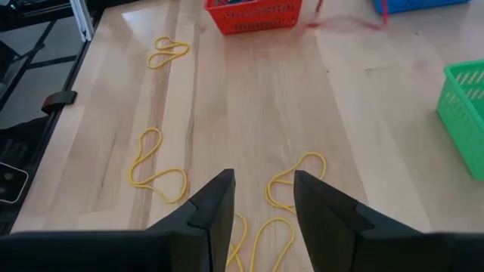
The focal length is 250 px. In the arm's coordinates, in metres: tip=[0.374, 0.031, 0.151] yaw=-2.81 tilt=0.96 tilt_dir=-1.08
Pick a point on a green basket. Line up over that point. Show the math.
Green basket: at (461, 101)
Going straight down, the gripper lands at: (289, 242)
Gap right in the image ≈ 0.171 m
Gap up in the image ≈ 0.105 m
Image right, in the arm's axes = (cos(yaw), sin(yaw)) = (cos(-2.81), sin(-2.81)) = (-0.946, -0.326)
Image up, in the arm's axes = (-sin(yaw), cos(yaw)) = (0.326, -0.946)
Move = gap right × image right + gap up × image up = 0.171 × (-0.946, -0.326) + 0.105 × (0.326, -0.946) = (-0.128, -0.155) m
New position = tip + move = (0.374, 0.031) + (-0.128, -0.155) = (0.246, -0.124) m
Distance to move = √((-0.128)² + (-0.155)²) = 0.201 m
Already lined up (within 0.02 m)? 0.201 ≥ 0.02, so no
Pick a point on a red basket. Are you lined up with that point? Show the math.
Red basket: at (262, 14)
Going straight down, the gripper lands at: (289, 242)
Gap right in the image ≈ -0.004 m
Gap up in the image ≈ 0.318 m
Image right, in the arm's axes = (cos(yaw), sin(yaw)) = (cos(-2.81), sin(-2.81)) = (-0.946, -0.326)
Image up, in the arm's axes = (-sin(yaw), cos(yaw)) = (0.326, -0.946)
Move = gap right × image right + gap up × image up = -0.004 × (-0.946, -0.326) + 0.318 × (0.326, -0.946) = (0.107, -0.300) m
New position = tip + move = (0.374, 0.031) + (0.107, -0.300) = (0.481, -0.269) m
Distance to move = √(0.107² + (-0.300)²) = 0.319 m
Lined up (within 0.02 m)? 0.319 ≥ 0.02, so no
